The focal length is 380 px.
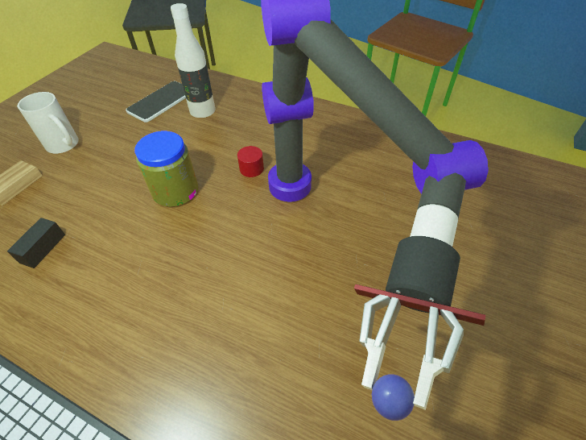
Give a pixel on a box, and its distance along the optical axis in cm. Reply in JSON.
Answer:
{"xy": [36, 242], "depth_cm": 62.3}

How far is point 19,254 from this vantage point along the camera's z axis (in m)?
0.607

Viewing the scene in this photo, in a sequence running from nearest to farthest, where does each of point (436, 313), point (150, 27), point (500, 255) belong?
point (436, 313) → point (500, 255) → point (150, 27)

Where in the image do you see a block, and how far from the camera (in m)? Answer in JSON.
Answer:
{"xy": [11, 182], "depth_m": 0.723}

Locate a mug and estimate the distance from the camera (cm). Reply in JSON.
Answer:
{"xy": [48, 122], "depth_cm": 75.8}

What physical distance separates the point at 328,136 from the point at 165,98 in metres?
0.409

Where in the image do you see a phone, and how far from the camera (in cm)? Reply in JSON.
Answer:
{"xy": [157, 101], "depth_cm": 91.2}

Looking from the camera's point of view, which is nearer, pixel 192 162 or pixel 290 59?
pixel 290 59

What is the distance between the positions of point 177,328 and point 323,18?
0.454 metres

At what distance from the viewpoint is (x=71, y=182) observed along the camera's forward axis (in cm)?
75.7

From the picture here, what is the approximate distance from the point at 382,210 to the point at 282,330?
0.289 meters

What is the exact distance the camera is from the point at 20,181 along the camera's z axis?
0.733 metres

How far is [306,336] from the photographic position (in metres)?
0.552

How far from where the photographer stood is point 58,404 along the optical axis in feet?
1.599

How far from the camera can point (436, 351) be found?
21.01 inches

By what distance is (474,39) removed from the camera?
7.810 ft

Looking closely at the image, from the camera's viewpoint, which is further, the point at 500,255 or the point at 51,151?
the point at 51,151

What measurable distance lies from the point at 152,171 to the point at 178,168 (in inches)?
1.62

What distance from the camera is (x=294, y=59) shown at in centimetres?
47.4

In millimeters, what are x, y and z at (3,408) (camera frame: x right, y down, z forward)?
(-355, 232, 486)

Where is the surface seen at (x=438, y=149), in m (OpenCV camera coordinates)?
(0.174, -0.084, 0.450)
